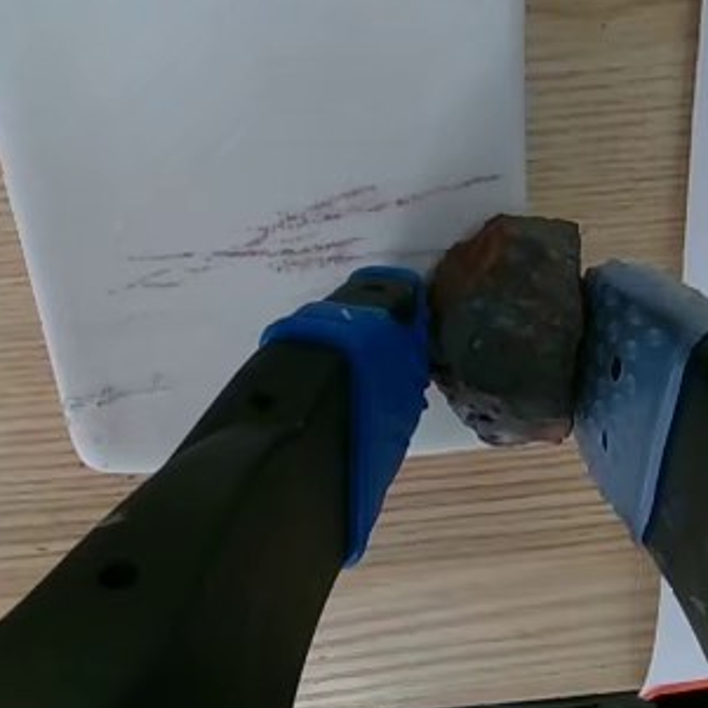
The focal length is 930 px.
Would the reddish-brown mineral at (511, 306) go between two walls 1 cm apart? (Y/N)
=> N
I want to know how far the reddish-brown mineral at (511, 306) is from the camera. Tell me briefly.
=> 12.3 cm from the camera.
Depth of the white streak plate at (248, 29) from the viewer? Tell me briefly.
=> Somewhere near 9.7 cm.
